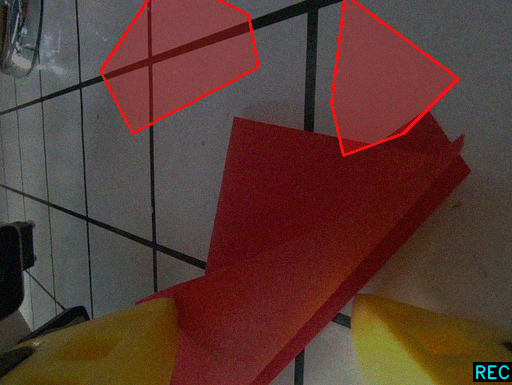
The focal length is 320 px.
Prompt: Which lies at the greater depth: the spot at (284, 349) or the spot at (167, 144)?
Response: I'd go with the spot at (167, 144).

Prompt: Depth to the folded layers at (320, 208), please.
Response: Close to 0.097 m.

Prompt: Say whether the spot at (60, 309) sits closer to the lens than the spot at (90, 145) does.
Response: No.

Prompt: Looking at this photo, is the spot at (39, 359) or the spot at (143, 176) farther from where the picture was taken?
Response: That's the spot at (143, 176).

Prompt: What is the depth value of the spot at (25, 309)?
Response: That's 0.427 m.

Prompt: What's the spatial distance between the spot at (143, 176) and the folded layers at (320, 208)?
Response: Straight line: 0.119 m.

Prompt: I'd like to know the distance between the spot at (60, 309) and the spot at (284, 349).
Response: My estimate is 0.297 m.

